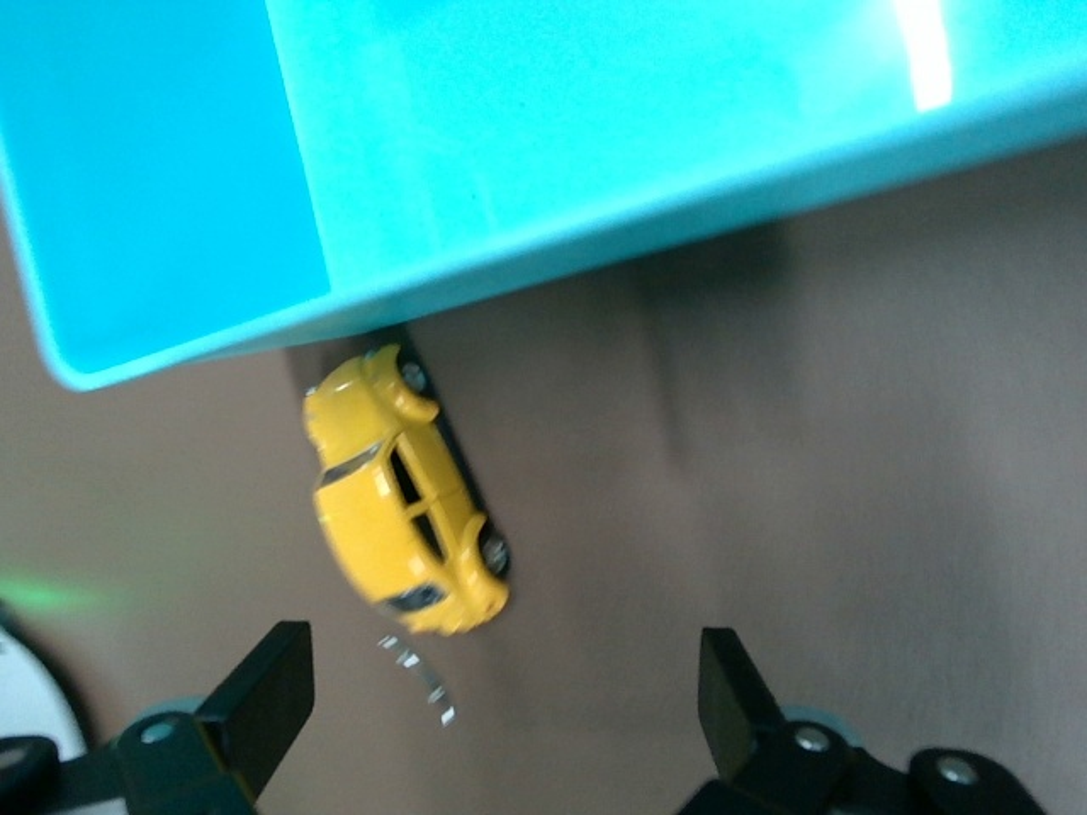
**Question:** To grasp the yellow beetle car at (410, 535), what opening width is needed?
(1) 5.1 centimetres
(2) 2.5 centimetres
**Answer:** 1

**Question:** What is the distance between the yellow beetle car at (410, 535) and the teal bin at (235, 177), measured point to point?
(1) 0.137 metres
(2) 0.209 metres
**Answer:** 1

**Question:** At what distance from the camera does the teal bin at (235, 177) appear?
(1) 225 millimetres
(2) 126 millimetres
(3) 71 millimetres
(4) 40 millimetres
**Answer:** 1

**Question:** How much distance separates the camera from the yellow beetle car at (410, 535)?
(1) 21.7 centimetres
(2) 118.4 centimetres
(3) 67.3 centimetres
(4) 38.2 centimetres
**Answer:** 1

